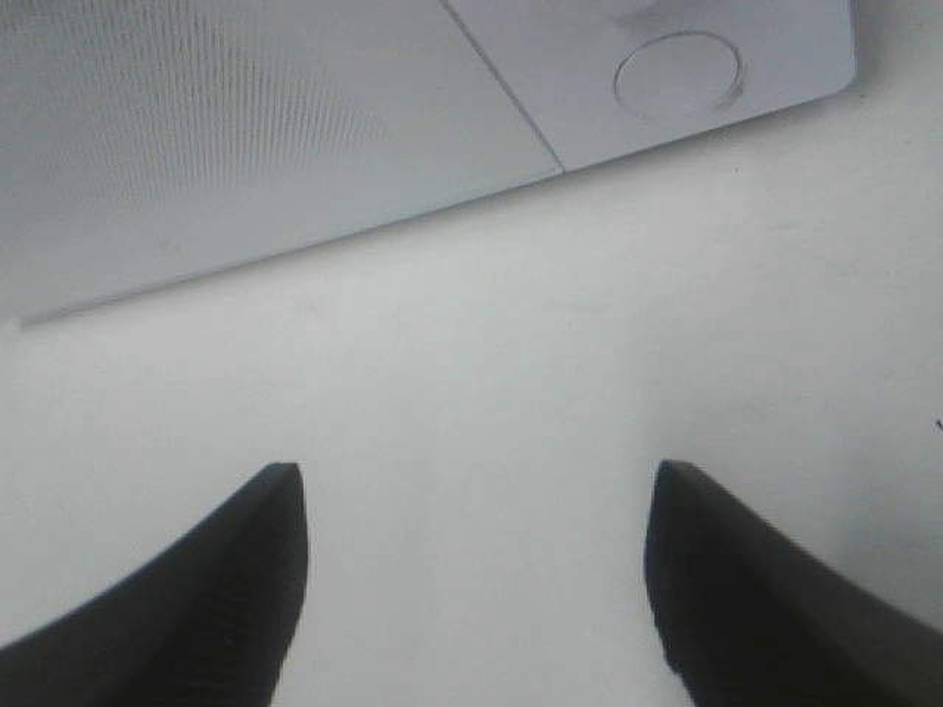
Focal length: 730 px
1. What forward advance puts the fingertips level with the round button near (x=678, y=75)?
Around 125 millimetres forward.
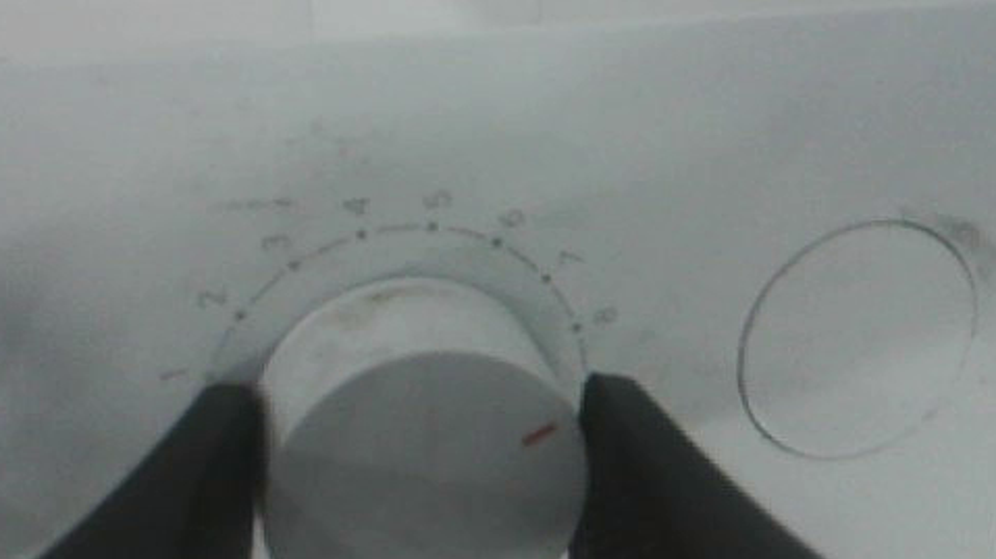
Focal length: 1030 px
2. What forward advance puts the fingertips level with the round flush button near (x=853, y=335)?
Around 20 millimetres forward.
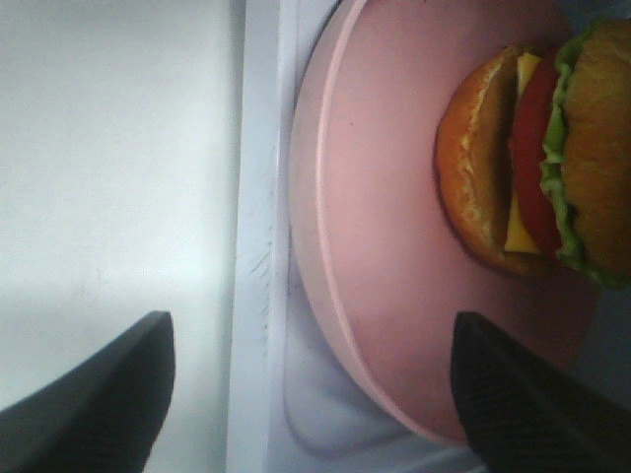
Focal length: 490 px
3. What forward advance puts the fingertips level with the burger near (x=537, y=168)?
Around 86 millimetres forward.
